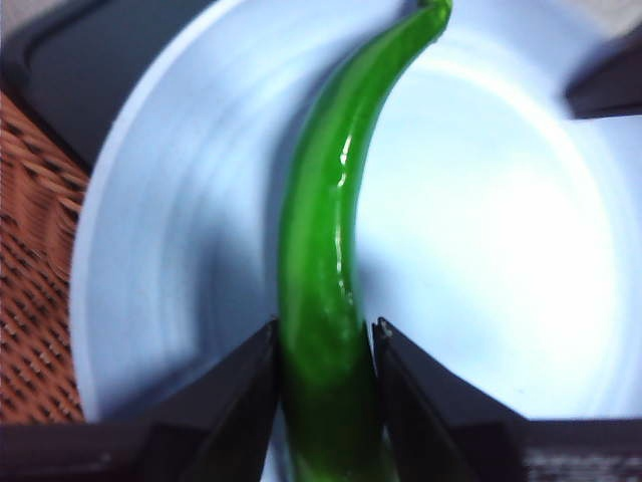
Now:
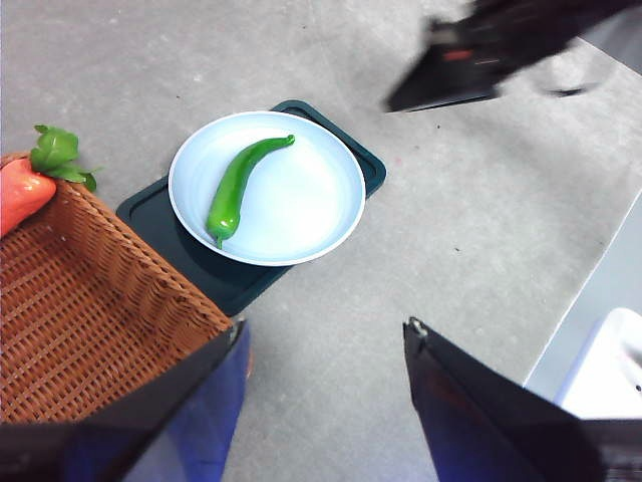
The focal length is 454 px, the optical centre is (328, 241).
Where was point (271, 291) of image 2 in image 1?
hidden
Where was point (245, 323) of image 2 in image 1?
moved
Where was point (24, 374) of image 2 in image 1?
out of view
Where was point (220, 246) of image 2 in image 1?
hidden
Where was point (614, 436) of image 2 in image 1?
on the gripper
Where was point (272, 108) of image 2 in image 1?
out of view
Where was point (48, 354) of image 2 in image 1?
out of view
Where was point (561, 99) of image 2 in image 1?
out of view
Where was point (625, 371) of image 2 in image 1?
out of view
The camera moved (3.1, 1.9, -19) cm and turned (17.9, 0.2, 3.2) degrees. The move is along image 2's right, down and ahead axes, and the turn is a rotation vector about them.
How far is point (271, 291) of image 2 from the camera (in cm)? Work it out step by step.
Same point in image 1: hidden, so can't triangulate
Depth ~ 43.9 cm
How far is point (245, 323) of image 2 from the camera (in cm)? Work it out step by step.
Same point in image 1: it moved, so can't triangulate
Depth ~ 11.5 cm
